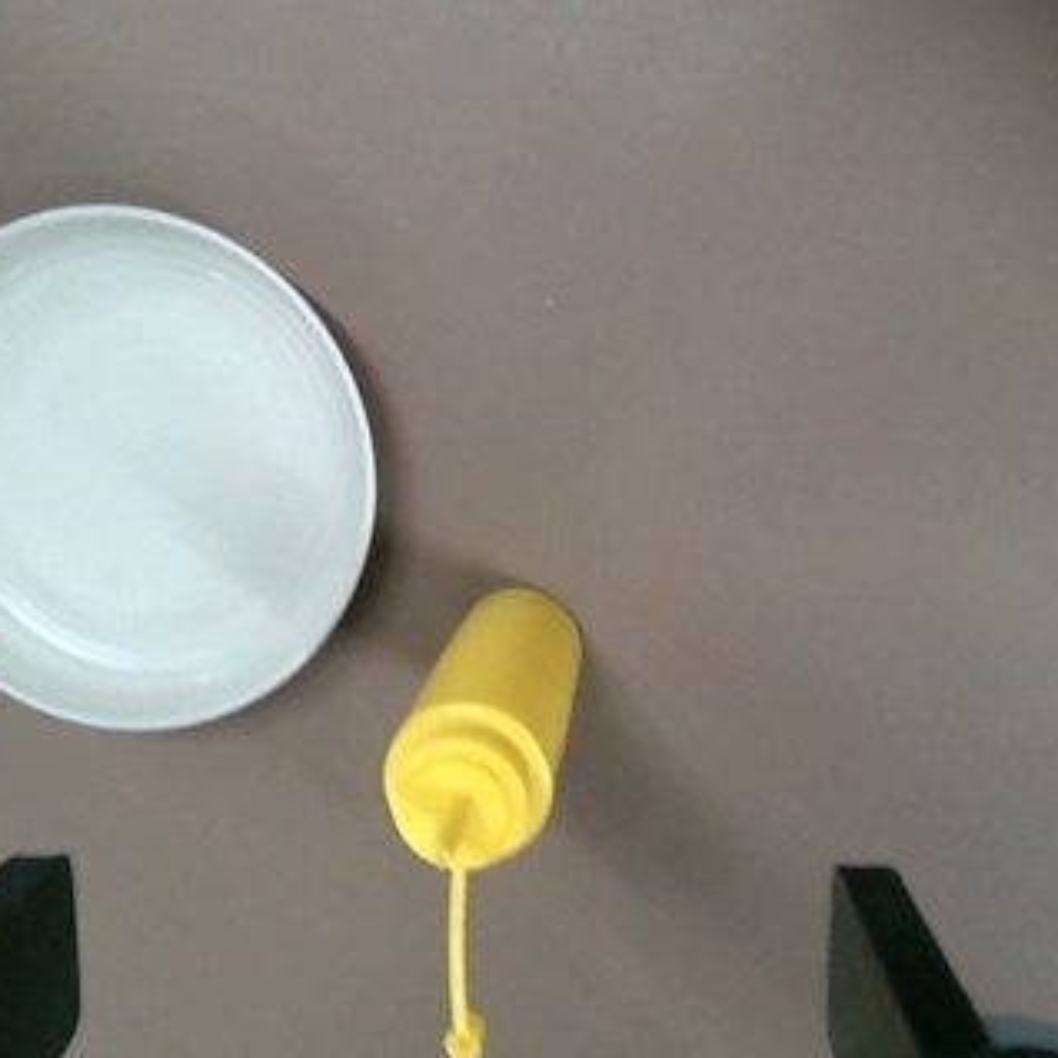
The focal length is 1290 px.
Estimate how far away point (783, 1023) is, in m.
0.509
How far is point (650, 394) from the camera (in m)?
0.480
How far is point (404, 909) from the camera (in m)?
0.520
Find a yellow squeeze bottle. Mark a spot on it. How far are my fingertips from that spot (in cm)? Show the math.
Where the fingertips would meet: at (465, 893), depth ≈ 16.4 cm
Yellow squeeze bottle: at (480, 743), depth ≈ 35.3 cm
Forward = object depth - fingertip depth = 35.3 - 16.4 = 18.9 cm
Right of the fingertips ≈ -0.8 cm
Down from the fingertips ≈ 2.8 cm
Total distance = √(forward² + right² + down²) = √(18.9² + (-0.8)² + 2.8²) = 19.1 cm
